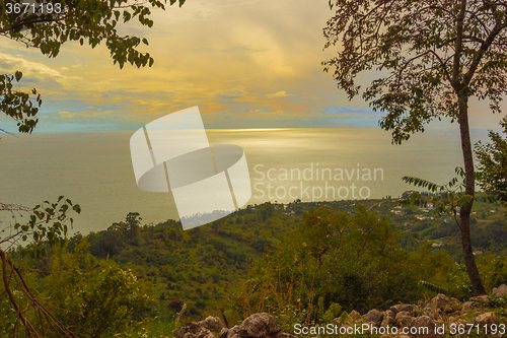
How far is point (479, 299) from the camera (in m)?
4.152
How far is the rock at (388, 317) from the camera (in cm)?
355.7
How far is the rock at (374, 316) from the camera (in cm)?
381.9
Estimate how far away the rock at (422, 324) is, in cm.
305.3
